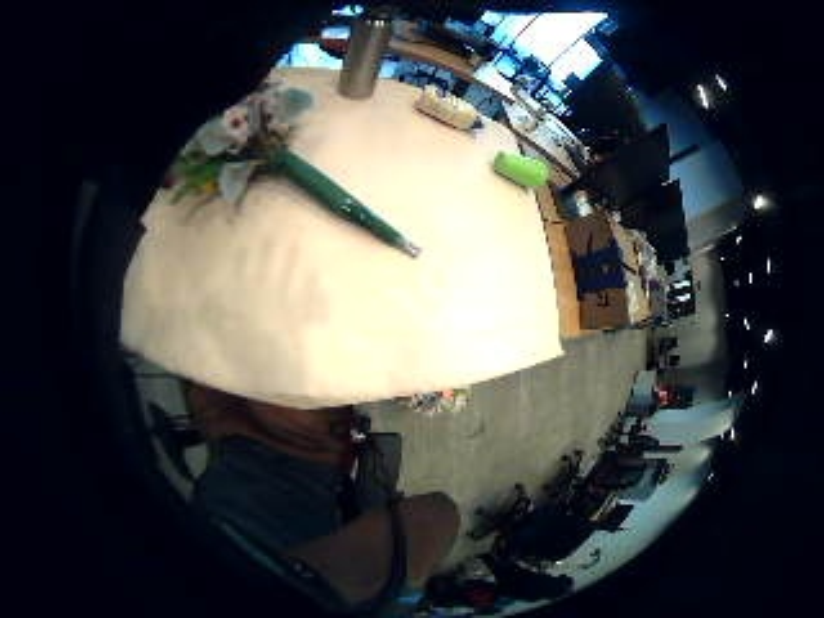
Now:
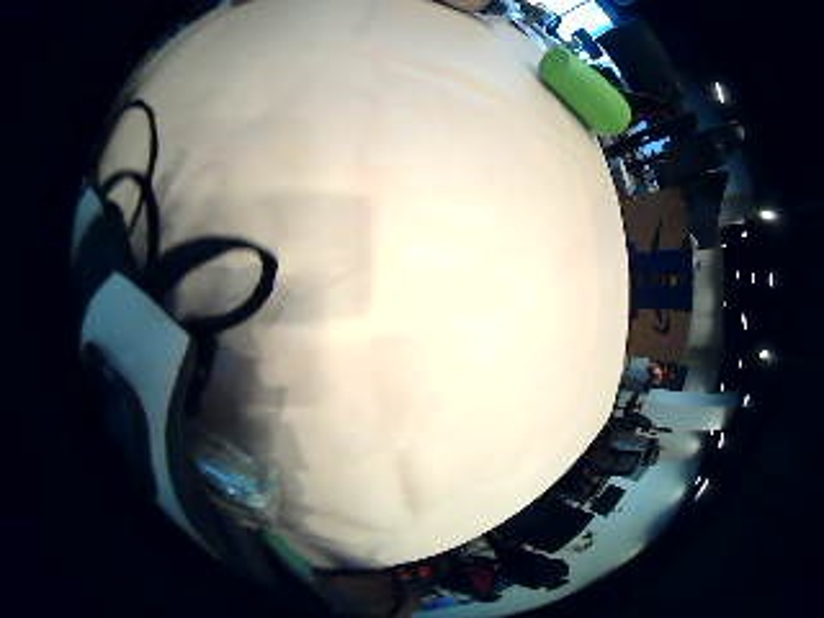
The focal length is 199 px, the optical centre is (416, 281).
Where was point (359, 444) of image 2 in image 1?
[404, 323]
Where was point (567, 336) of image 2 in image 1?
[512, 294]
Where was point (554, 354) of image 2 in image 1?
[504, 301]
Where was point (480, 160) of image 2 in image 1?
[462, 200]
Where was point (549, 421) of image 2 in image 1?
[506, 344]
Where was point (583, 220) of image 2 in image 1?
[527, 232]
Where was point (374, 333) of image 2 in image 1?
[415, 269]
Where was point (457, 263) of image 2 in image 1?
[449, 246]
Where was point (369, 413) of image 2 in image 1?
[411, 305]
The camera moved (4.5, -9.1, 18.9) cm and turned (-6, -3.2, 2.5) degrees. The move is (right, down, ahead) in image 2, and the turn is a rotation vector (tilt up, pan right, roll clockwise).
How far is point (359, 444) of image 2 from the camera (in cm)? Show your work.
Match in image 1: (404, 323)
Lens distortion: too large to triangulate
Depth ≈ 12.0 cm
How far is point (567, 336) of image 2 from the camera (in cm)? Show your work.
Match in image 1: (512, 294)
Lens distortion: too large to triangulate
Depth ≈ 20.2 cm
